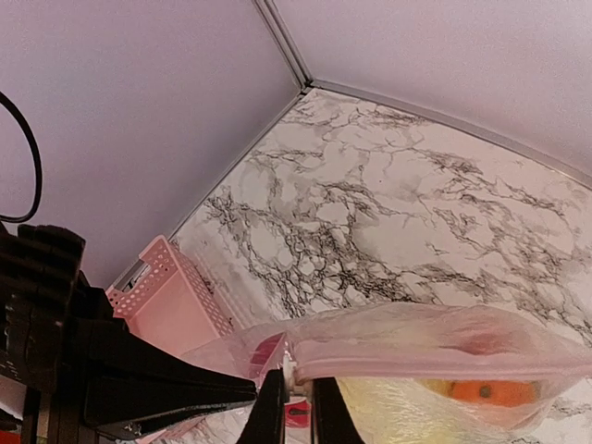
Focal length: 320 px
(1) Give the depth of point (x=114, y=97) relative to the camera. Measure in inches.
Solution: Roughly 19.8 inches from the viewpoint.
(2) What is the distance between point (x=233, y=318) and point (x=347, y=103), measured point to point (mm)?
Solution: It comes to 472 millimetres.
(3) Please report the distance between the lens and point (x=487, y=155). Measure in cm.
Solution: Roughly 43.1 centimetres from the viewpoint.
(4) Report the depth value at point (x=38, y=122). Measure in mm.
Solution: Point (x=38, y=122) sits about 423 millimetres away.
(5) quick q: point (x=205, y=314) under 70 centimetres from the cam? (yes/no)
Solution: Yes.
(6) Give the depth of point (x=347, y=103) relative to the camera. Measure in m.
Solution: Roughly 0.626 metres from the viewpoint.
